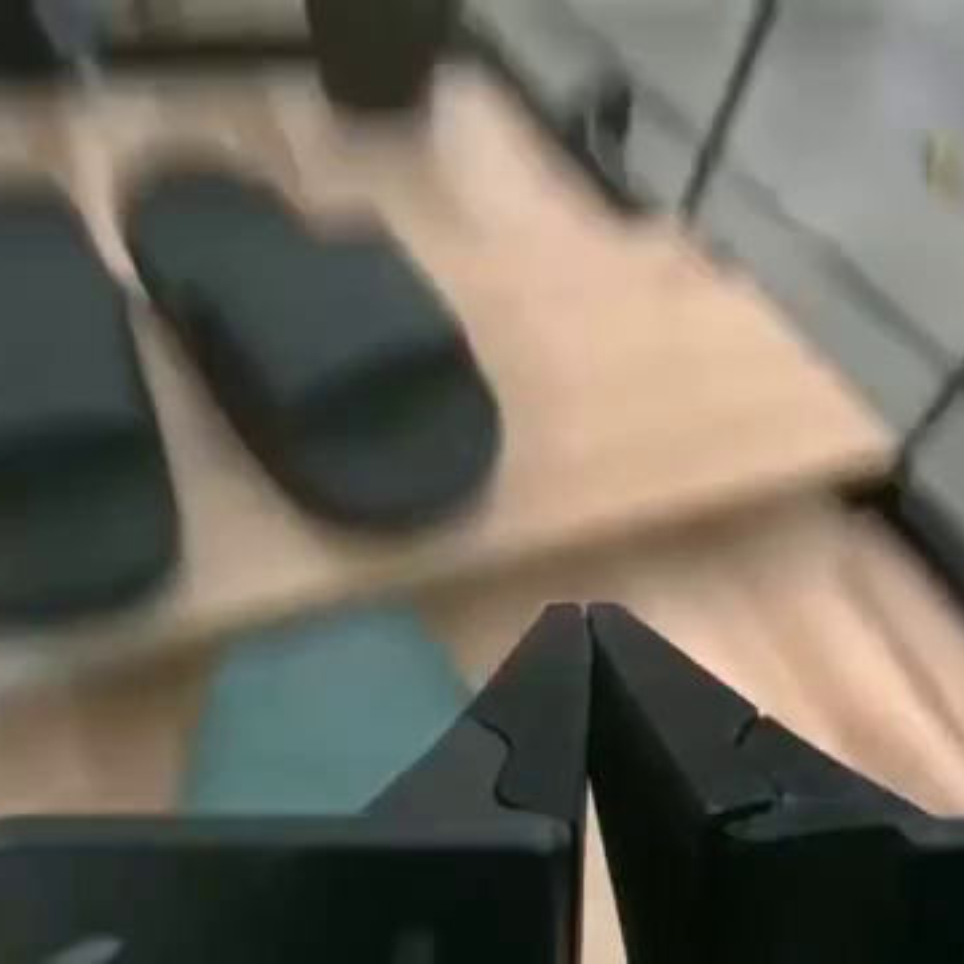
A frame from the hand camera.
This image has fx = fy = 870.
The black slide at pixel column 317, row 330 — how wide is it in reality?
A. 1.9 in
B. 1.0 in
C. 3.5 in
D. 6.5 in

C

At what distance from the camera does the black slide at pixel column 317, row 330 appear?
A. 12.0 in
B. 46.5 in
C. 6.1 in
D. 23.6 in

A

